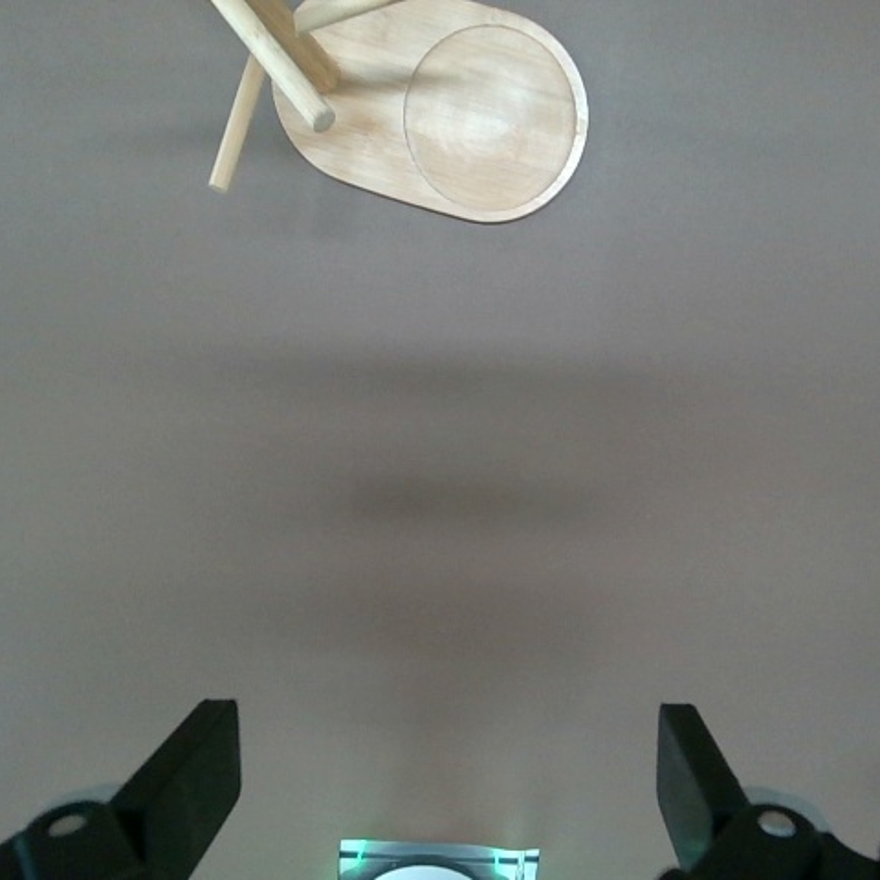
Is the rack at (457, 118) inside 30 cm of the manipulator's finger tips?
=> no
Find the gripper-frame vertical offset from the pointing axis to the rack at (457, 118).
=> 26.0 cm up
